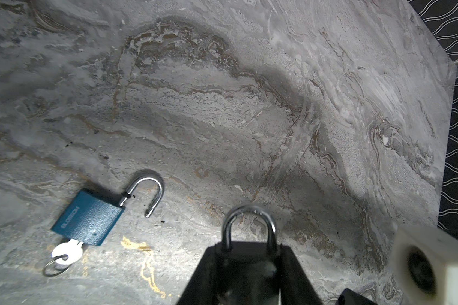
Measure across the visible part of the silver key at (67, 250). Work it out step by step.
Real size ≈ 1.9 cm
Edge pixels: (64, 242), (73, 263)
Size in pixels = √((73 - 64)² + (263 - 242)²) = 23 px
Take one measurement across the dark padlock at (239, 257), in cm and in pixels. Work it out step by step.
Real size ≈ 2.8 cm
Edge pixels: (216, 258), (280, 256)
Size in pixels = √((280 - 216)² + (258 - 256)²) = 64 px
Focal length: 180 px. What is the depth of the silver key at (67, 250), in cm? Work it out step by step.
Distance from the camera = focal length × real size / size in pixels = 180 × 1.9 / 23 = 14.9 cm
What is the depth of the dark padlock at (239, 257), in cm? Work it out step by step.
Distance from the camera = focal length × real size / size in pixels = 180 × 2.8 / 64 = 7.9 cm
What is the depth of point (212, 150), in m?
0.21
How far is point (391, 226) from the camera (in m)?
0.38
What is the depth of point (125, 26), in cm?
17.7
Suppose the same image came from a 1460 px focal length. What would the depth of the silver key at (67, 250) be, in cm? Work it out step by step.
Distance from the camera = focal length × real size / size in pixels = 1460 × 1.9 / 23 = 120.6 cm
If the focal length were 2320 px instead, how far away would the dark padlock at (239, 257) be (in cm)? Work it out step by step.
Distance from the camera = focal length × real size / size in pixels = 2320 × 2.8 / 64 = 101.5 cm
